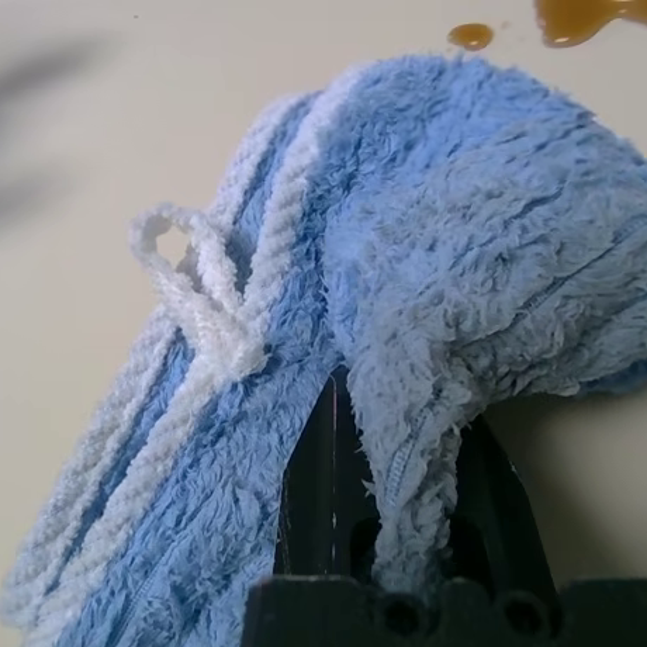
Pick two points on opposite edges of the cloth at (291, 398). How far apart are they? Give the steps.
True size ≈ 15.6 cm
Edge pixels: (24, 636), (600, 126)
Size in the image = √((600 − 24)² + (636 − 126)²) = 769 px
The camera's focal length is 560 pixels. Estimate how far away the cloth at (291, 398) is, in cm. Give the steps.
Depth = focal length × true size ÷ size in the image = 560 × 15.6 ÷ 769 = 11.4 cm
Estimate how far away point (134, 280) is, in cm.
19.7
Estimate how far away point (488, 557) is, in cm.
7.4
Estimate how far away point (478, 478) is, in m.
0.086
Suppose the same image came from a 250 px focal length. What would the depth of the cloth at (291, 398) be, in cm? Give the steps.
Depth = focal length × true size ÷ size in the image = 250 × 15.6 ÷ 769 = 5.1 cm
